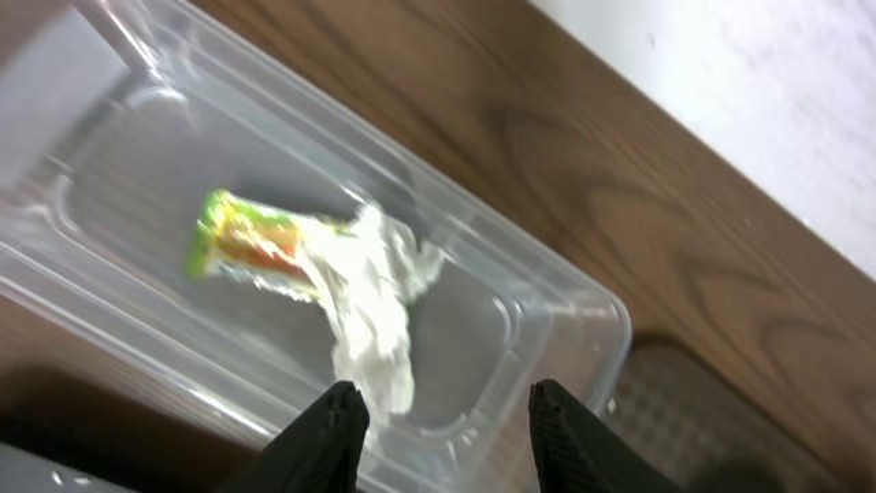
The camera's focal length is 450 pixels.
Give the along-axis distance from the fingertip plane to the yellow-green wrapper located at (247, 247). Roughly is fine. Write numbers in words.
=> One hundred fifty-nine millimetres
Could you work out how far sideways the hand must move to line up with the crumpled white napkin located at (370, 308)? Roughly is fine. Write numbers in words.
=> Left thirty-eight millimetres
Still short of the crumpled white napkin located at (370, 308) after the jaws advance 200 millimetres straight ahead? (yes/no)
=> No
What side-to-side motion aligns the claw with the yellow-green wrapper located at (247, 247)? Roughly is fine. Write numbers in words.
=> Left one hundred twelve millimetres
